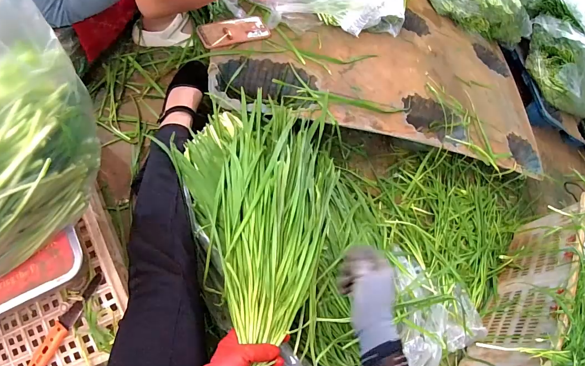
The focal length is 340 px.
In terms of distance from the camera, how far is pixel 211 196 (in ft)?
1.90

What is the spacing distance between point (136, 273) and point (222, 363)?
196 mm

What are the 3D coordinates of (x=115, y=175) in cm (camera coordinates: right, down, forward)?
(-37.8, -2.7, 66.4)

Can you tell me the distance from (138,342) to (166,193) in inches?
9.97

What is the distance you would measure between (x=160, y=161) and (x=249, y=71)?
12.55 inches

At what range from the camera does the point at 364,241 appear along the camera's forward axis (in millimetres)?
716

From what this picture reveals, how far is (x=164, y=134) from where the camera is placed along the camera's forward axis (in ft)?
2.04

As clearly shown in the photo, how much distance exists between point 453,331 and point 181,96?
0.85 metres

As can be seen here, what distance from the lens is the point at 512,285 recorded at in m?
0.79

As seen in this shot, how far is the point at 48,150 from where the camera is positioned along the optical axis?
26.2 centimetres

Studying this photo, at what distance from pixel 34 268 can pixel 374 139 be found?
2.739ft

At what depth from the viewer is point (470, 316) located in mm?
730

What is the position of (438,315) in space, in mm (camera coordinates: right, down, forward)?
(336, 273, 665)

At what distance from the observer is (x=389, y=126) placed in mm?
785

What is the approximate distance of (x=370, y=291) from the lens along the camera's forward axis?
409 mm

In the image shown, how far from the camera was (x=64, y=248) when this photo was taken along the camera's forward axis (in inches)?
14.58

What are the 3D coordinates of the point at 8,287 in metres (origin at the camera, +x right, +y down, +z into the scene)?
(-0.380, 0.126, 0.322)
